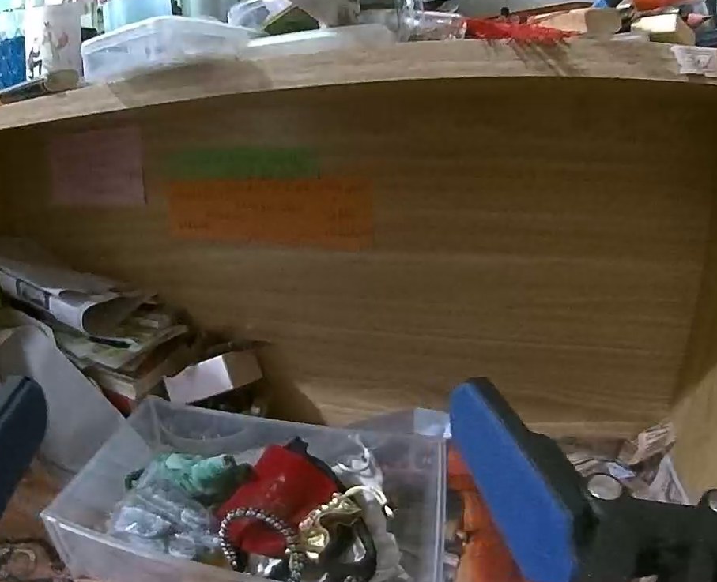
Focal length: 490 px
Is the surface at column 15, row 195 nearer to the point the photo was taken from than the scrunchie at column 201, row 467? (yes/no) No
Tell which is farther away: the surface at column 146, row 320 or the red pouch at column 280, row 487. surface at column 146, row 320
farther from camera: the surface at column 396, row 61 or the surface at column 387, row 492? surface at column 387, row 492
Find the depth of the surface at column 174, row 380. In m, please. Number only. 0.435
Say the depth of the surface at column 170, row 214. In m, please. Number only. 0.463
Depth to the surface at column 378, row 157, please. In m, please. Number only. 0.401
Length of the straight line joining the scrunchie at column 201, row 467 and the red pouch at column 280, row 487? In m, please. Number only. 0.061
